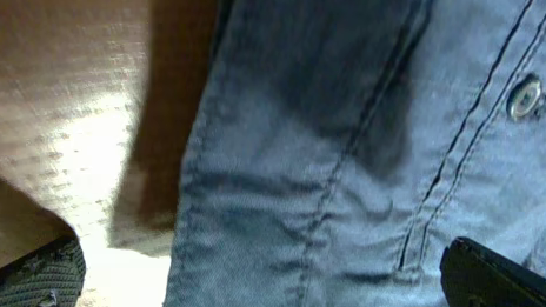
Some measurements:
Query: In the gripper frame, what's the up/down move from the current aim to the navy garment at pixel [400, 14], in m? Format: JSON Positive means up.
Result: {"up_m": 0.054}
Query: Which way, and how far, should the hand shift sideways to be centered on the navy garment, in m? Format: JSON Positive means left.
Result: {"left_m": -0.036}
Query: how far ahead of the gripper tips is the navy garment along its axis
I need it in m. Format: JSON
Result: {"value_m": 0.030}
